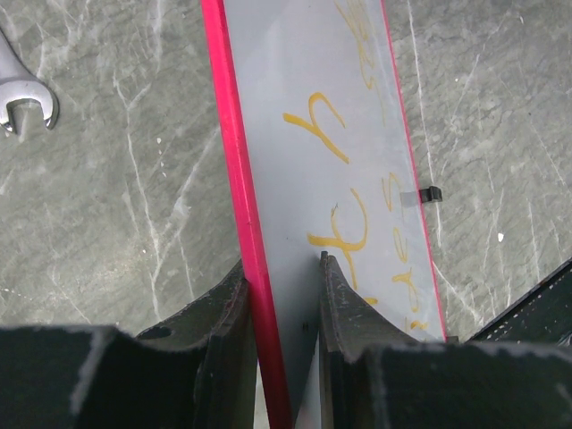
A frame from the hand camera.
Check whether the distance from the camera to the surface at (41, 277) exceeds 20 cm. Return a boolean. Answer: True
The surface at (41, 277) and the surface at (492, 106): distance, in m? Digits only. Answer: 0.474
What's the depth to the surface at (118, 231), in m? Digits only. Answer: 0.325
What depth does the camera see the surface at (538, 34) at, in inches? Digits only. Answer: 17.7
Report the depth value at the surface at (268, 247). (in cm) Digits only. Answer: 11.4
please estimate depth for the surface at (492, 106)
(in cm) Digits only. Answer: 42.5
